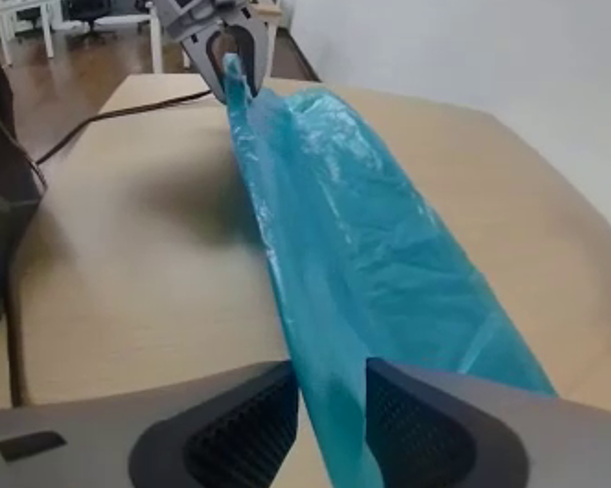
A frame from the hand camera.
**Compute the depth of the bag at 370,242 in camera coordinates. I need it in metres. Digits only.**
0.260

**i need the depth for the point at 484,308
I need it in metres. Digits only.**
0.233

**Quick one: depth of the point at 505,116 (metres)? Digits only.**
0.694

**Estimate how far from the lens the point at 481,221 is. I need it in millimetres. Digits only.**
344

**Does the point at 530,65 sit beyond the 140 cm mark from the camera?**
no

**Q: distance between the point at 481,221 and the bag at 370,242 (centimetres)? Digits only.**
20.5

